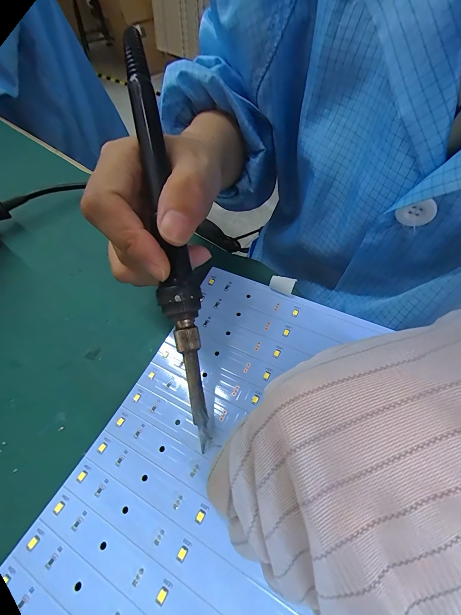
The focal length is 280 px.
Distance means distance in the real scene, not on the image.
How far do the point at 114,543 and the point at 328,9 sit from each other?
31.1 cm

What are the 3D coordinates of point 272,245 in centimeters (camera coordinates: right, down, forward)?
(4.9, -7.2, 32.8)

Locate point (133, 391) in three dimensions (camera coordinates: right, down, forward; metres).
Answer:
(-0.059, 0.051, 0.171)

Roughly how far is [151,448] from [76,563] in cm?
5.3

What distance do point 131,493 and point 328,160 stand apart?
9.66 inches

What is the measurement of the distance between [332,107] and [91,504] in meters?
0.28

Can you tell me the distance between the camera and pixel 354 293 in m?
0.25

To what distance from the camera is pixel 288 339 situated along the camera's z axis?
176 mm

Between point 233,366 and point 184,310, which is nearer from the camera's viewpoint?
point 184,310

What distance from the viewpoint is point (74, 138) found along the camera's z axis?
2.211ft

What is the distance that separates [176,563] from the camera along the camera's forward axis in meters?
0.12

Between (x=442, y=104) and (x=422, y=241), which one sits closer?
(x=442, y=104)

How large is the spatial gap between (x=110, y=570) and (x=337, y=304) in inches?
9.53

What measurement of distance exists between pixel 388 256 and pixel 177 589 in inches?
8.60

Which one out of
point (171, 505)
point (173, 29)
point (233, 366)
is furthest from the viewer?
point (173, 29)

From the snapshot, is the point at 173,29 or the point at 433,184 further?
the point at 173,29

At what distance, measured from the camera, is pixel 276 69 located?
0.681 ft

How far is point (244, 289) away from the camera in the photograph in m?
0.20

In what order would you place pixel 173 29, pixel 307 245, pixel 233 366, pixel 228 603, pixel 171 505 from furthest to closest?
1. pixel 173 29
2. pixel 307 245
3. pixel 233 366
4. pixel 171 505
5. pixel 228 603

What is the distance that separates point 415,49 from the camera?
0.13 meters

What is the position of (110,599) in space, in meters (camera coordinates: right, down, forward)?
(-0.051, 0.123, 0.119)

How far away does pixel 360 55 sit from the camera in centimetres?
17.0

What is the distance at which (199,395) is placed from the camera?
14.6 centimetres
